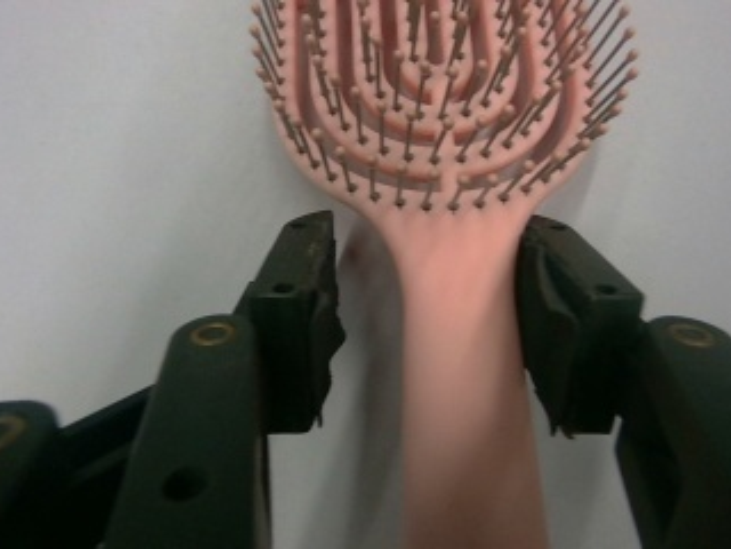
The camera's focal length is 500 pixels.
distance between point [21, 309] and the brush at [444, 138] ... 0.101 m
distance from point [1, 126] to point [654, 142] ... 0.157 m
more distant: point [649, 37] or the brush at [444, 138] ... point [649, 37]
distance from camera to point [355, 188] ... 0.094 m
point [21, 309] depth (from camera) ... 0.114 m
nearer item, point [3, 264] vs point [492, 220] ... point [492, 220]
point [654, 142] depth (from camera) ... 0.115 m
